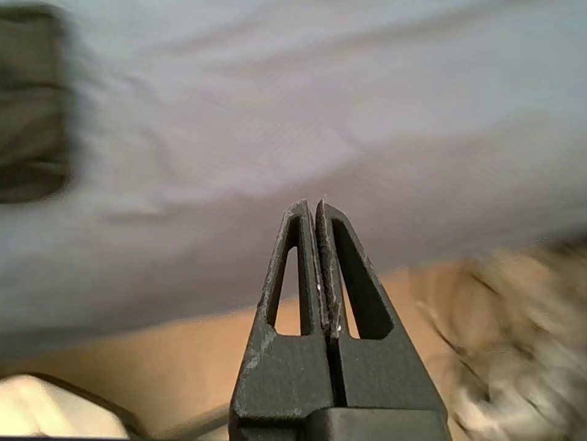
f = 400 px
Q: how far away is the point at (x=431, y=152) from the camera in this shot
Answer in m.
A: ~0.456 meters.
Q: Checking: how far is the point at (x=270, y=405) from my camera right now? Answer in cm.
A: ~6.8 centimeters.
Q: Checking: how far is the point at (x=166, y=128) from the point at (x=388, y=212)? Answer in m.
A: ~0.255 meters.
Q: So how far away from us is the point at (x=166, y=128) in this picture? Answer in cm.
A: ~40.8 centimeters.
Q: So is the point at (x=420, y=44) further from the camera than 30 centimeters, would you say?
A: Yes.
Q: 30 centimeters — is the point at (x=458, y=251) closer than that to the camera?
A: No.
